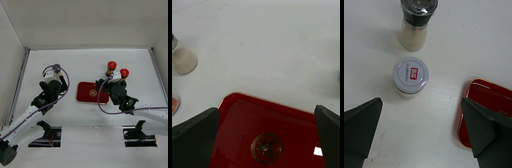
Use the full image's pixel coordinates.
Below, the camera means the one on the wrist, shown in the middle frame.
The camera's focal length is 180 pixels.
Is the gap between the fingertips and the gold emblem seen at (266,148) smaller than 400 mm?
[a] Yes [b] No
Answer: [a]
